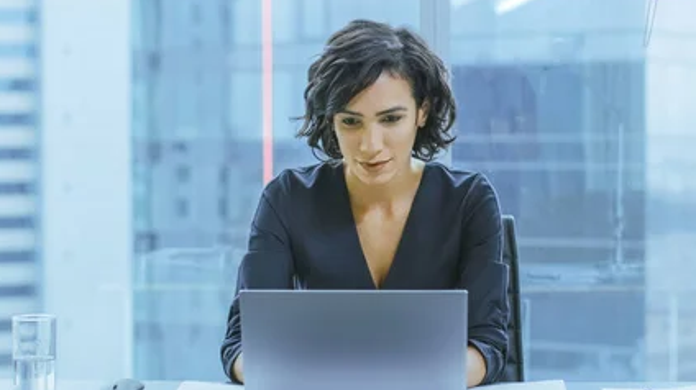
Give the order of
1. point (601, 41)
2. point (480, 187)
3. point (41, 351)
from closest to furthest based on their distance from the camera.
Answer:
point (41, 351), point (480, 187), point (601, 41)

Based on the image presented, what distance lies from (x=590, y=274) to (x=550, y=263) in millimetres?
125

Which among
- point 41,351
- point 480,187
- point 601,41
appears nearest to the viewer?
point 41,351

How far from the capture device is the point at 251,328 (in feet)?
4.62

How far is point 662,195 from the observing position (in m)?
3.16

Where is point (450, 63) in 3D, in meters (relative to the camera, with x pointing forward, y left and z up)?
(3.14, -0.30, 0.39)

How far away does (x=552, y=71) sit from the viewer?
10.4ft

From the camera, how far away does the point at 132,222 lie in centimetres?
338

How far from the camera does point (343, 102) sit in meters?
1.90

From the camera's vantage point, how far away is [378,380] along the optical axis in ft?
4.66

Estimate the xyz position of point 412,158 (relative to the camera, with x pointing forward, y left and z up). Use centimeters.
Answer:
(219, -13, 8)

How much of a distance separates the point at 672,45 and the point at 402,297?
6.73ft

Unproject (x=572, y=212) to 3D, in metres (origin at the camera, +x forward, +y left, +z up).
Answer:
(3.19, -0.67, -0.05)

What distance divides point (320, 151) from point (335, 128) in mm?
197

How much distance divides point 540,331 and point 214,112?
1208mm

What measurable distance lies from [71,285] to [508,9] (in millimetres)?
1596

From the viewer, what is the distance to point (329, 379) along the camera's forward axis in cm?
142

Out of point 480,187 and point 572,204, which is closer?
point 480,187

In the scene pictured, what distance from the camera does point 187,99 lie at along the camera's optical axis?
3338mm

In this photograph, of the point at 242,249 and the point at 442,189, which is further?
the point at 242,249

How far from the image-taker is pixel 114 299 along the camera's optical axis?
11.1 ft

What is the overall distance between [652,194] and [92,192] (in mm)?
1712

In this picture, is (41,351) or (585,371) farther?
(585,371)
